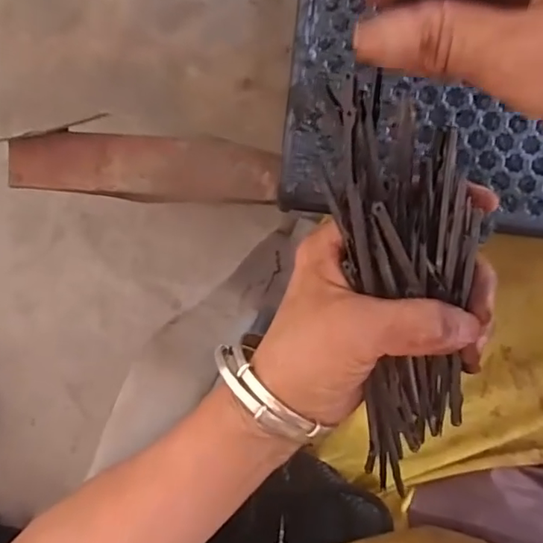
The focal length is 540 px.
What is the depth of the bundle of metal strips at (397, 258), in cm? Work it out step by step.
Opposite edges: (345, 94), (403, 496)
Physical span ≈ 16.8 cm
Span in the image = √((403 − 345)² + (496 − 94)²) = 406 px
Depth = focal length × physical span ÷ span in the image = 540 × 16.8 ÷ 406 = 22.3 cm
